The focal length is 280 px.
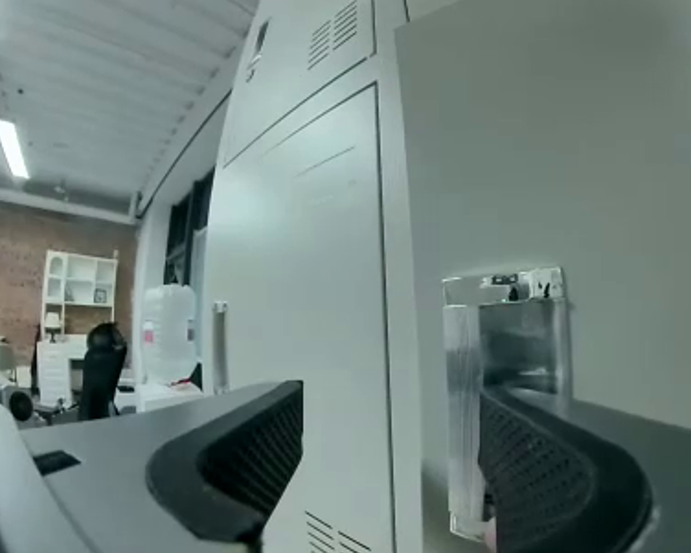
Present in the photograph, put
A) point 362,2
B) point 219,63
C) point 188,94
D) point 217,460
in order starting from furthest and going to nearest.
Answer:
point 188,94
point 219,63
point 362,2
point 217,460

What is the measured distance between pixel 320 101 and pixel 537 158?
184 mm

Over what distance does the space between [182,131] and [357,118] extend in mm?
2791

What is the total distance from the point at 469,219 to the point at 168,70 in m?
2.479

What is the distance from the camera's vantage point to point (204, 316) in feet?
1.100

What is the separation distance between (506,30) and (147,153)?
3583 mm

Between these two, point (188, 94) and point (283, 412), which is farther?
point (188, 94)

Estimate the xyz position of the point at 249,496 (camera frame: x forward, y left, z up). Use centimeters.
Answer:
(6.4, 2.7, -5.9)

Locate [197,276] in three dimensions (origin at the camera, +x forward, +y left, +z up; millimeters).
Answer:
(2562, 1419, -16)

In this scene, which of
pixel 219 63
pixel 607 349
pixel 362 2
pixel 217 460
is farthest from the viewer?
pixel 219 63

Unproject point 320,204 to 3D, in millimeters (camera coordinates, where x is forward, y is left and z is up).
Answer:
(194, 18, 51)

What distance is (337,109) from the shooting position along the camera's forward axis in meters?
0.192

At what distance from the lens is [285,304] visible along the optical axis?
0.214 m

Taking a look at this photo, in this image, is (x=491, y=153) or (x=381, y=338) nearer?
(x=491, y=153)

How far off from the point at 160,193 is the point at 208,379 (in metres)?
3.659

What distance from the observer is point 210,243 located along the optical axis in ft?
1.118

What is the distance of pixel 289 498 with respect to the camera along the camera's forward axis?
201mm

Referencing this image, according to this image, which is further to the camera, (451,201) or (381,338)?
(381,338)

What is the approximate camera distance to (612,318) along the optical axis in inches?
3.08

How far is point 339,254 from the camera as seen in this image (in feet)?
0.580

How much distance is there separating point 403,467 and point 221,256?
0.910 ft

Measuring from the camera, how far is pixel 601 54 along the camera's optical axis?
0.224 ft

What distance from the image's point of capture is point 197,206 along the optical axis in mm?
2752
